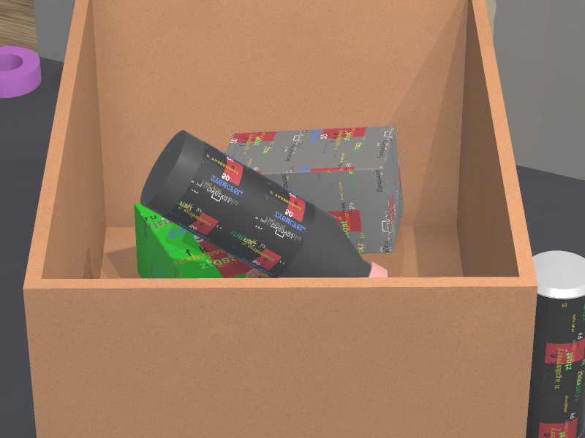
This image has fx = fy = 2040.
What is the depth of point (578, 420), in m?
1.40
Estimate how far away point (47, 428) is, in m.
1.24
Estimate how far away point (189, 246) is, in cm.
149.4
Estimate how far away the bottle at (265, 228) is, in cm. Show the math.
True size ~ 5.8 cm
Opposite edges: (246, 263), (288, 189)
Size in the image = sqrt((288 - 246)**2 + (263 - 189)**2) = 85 px
Depth = focal length * true size / size in the image = 2040 * 5.8 / 85 = 139.2 cm
